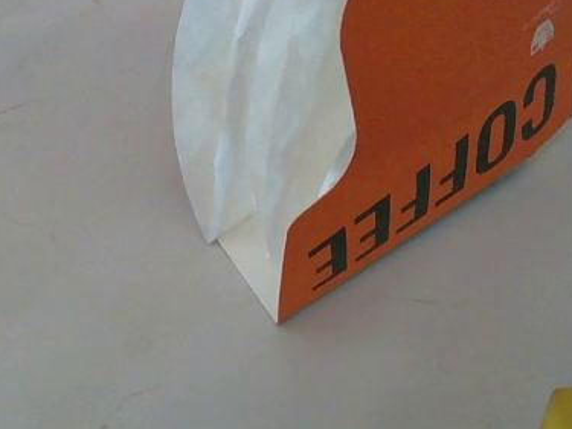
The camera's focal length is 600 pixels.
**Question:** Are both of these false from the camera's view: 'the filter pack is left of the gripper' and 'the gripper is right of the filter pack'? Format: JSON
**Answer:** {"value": "yes"}

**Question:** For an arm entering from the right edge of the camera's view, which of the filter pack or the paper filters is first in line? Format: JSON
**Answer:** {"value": "the filter pack"}

